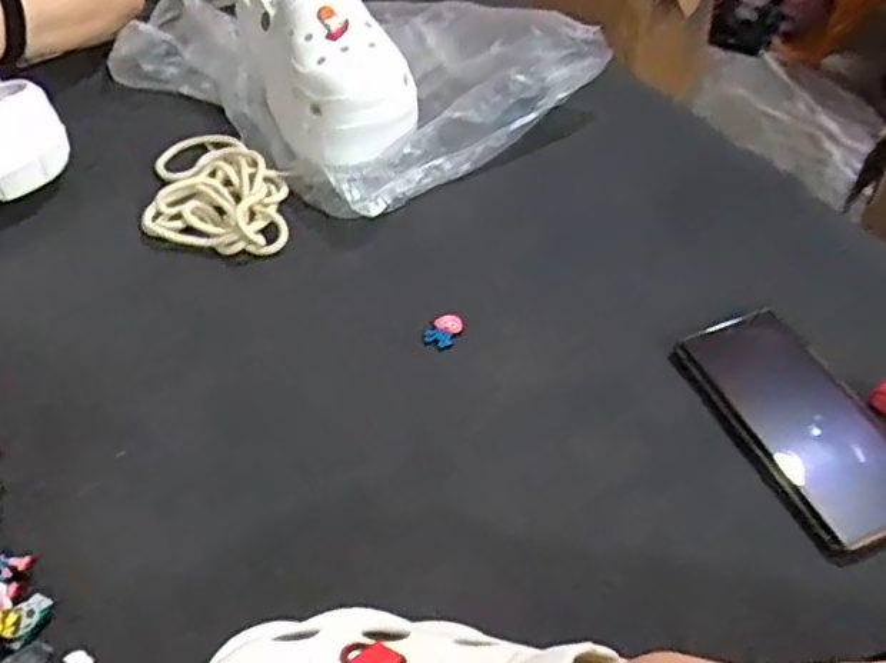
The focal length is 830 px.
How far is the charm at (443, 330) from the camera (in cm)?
55.8
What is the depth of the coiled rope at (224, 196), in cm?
66.3
